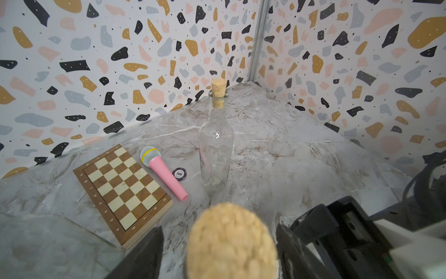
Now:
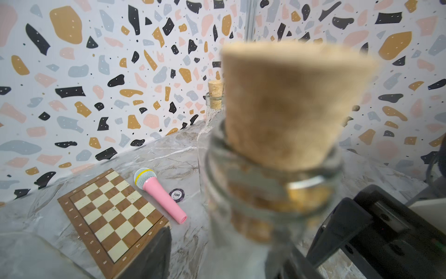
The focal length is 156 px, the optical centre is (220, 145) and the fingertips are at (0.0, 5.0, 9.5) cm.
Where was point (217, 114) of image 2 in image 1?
[218, 112]
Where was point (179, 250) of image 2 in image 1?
[179, 223]
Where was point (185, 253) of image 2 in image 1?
[184, 226]
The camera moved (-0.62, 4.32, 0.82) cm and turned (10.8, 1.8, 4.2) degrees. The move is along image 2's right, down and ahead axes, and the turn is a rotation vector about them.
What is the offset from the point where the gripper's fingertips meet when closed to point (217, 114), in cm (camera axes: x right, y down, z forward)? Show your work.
In image 1: (218, 112)
Lens distortion: small
Corrected for the turn = (218, 112) rotated by (-10.8, -1.8, -4.2) degrees = (212, 142)
Parallax in y = 142 - 114 = 28 px
Pixels from centre = 142 - 145 = -3 px
Depth = (focal length * move down - pixels from centre * move ahead) / parallax = (156 * 4.32 - (-3) * 0.82) / 28 = (673.92 - (-2.46)) / 28 = 676.38 / 28 = 24.2 cm
Right of the camera: about -0.5 cm
Down from the camera: about -4.3 cm
From the fingertips = (right, down, depth) - fingertips = (-0.5, -4.3, 24.2) - (0.0, 5.0, 9.5) = (-0.5, -9.3, 14.7) cm
Would the fingertips close on that exact spot? no
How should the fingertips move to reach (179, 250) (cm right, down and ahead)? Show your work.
In image 1: (179, 223)
Lens distortion: small
Corrected for the turn = (179, 223) rotated by (-10.8, -1.8, -4.2) degrees = (176, 269)
Parallax in y = 269 - 250 = 19 px
Pixels from centre = 269 - 145 = 124 px
Depth = (focal length * move down - pixels from centre * move ahead) / parallax = (156 * 4.32 - 124 * 0.82) / 19 = (673.92 - 101.68) / 19 = 572.24 / 19 = 30.1 cm
Right of the camera: about -7.9 cm
Down from the camera: about 19.0 cm
From the fingertips = (right, down, depth) - fingertips = (-7.9, 19.0, 30.1) - (0.0, 5.0, 9.5) = (-7.9, 14.0, 20.6) cm
Would the fingertips close on that exact spot? no
